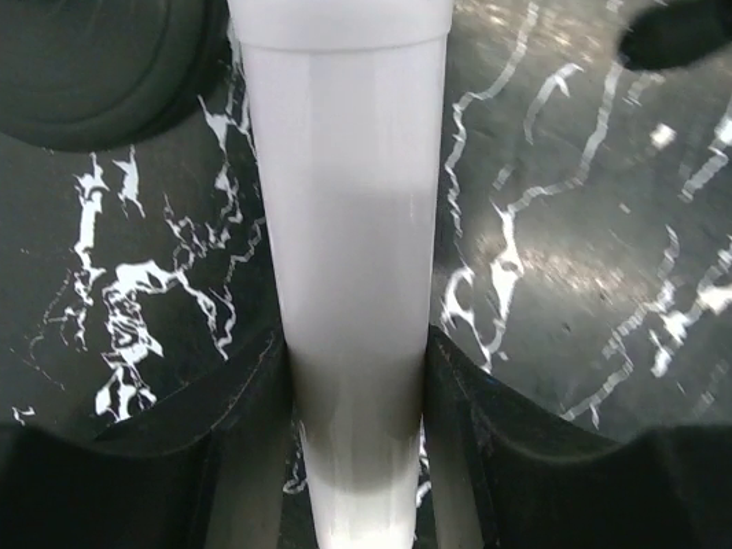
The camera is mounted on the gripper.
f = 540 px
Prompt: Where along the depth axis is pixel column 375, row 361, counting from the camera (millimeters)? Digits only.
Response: 118

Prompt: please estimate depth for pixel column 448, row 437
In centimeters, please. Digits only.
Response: 10.1

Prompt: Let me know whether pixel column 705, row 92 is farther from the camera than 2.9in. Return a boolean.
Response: True

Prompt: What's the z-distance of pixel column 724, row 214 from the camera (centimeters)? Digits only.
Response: 18.3

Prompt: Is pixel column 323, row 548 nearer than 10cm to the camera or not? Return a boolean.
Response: False

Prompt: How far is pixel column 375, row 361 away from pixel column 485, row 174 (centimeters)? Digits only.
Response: 9.6

